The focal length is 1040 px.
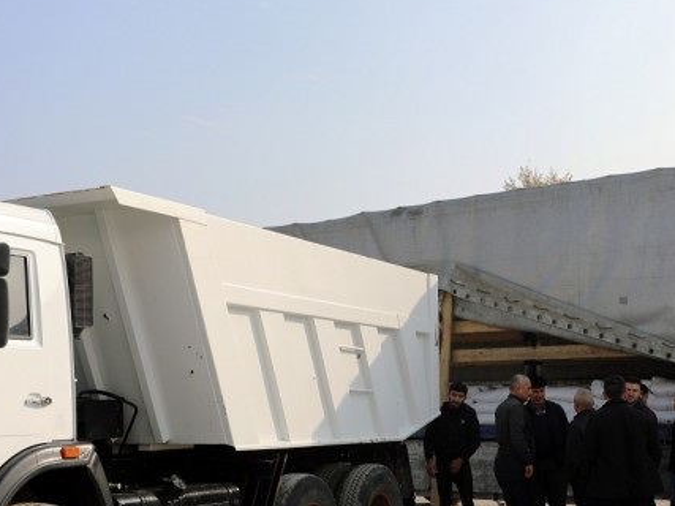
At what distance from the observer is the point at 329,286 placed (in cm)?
853

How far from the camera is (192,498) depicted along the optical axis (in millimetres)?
6836

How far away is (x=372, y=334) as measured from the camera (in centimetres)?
926

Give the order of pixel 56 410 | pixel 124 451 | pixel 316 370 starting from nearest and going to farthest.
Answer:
pixel 56 410 → pixel 124 451 → pixel 316 370

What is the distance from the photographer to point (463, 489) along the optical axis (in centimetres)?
1002

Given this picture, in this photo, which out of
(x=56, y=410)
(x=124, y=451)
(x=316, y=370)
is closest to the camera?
(x=56, y=410)

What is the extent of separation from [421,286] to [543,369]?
306 cm

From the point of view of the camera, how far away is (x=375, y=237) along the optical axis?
13064 mm

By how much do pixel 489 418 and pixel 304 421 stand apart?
544cm

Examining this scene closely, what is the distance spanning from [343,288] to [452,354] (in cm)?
423

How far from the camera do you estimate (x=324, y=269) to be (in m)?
8.47

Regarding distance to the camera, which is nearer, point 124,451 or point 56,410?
point 56,410

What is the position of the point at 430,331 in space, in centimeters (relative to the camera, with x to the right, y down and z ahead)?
(95, 80, 1056)

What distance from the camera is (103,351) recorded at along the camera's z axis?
6.95m

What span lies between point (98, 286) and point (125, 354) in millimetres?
486

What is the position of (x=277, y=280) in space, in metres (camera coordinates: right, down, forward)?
(-0.45, 0.21, 7.73)

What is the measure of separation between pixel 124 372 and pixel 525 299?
239 inches

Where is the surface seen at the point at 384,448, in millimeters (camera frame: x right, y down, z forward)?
(443, 1829, 9650)

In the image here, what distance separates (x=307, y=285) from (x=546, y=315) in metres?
4.43

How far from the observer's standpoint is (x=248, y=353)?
288 inches

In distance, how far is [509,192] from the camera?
11955 millimetres

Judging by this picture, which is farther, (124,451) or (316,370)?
(316,370)
